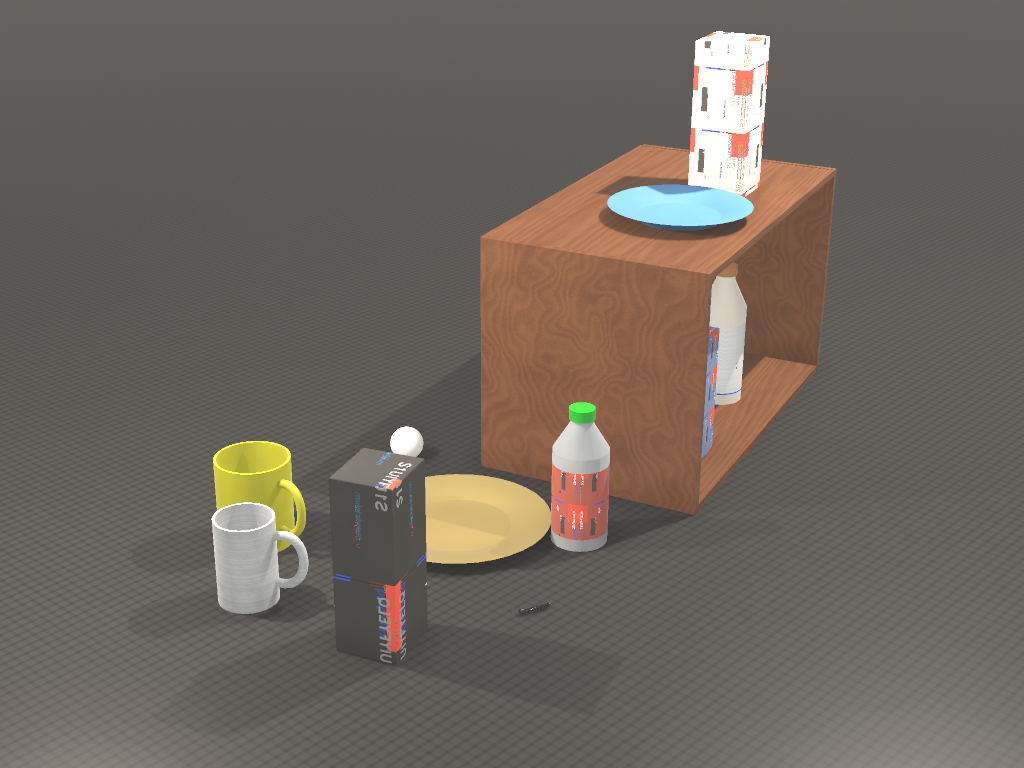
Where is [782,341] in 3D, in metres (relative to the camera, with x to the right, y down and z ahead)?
(0.401, -0.063, 2.263)

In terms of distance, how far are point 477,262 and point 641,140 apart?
966mm

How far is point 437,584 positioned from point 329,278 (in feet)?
3.452

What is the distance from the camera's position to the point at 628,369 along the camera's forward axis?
5.938 ft

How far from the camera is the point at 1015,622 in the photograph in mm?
1620

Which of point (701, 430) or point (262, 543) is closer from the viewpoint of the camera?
point (262, 543)

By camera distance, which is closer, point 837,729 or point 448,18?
point 837,729

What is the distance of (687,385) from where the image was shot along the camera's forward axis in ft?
5.844

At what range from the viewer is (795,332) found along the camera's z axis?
7.377 feet

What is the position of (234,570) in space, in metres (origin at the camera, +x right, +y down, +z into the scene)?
(-0.292, 0.196, 1.606)

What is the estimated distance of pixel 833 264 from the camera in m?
2.715

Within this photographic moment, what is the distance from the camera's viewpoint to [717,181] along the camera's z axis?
1995mm

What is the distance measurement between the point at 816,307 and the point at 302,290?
872 millimetres

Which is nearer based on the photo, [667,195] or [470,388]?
[667,195]

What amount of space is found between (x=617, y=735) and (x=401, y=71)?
308.4 centimetres

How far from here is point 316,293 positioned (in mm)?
2558

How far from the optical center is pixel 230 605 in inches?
64.02
